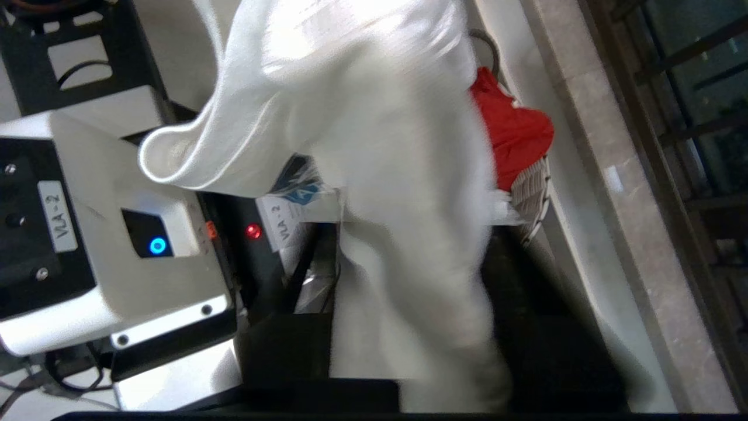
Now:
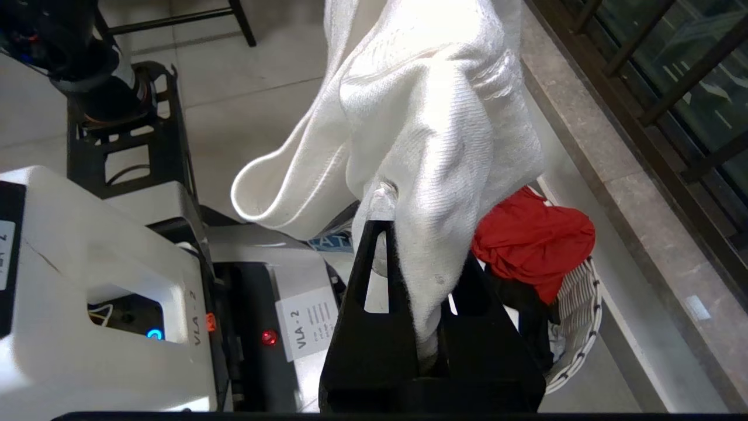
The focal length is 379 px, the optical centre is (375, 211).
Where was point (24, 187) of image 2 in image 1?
[52, 142]
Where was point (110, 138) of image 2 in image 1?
[45, 26]
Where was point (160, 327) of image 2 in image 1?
[163, 236]
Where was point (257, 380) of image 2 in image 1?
[248, 268]
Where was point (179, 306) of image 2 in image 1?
[184, 219]
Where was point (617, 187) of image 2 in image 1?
[577, 84]
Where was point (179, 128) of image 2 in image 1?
[132, 15]
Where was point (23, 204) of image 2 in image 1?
[58, 162]
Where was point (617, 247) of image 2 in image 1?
[566, 140]
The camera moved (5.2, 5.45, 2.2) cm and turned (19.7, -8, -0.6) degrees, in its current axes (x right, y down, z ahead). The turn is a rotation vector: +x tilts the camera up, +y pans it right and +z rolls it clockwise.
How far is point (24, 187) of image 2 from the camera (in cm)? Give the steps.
In image 1: (52, 142)
Lens distortion: small
Corrected for the turn = (52, 142) rotated by (-19.7, 8, 0.6) degrees = (135, 271)
Shift in x = 135 - 24 = 111 px
Pixels from centre = 135 - 375 = -240 px
Depth = (focal length × move right - pixels from centre × move ahead) / shift = (379 × 5.2 - (-240) × 2.2) / 111 = (1970.8 - (-528)) / 111 = 2498.8 / 111 = 22.5 cm
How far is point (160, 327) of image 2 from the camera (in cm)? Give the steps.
In image 1: (163, 236)
Lens distortion: small
Corrected for the turn = (163, 236) rotated by (-19.7, 8, 0.6) degrees = (213, 367)
Shift in x = 213 - 160 = 53 px
Pixels from centre = 213 - 375 = -162 px
Depth = (focal length × move right - pixels from centre × move ahead) / shift = (379 × 5.2 - (-162) × 2.2) / 53 = (1970.8 - (-356.4)) / 53 = 2327.2 / 53 = 43.9 cm
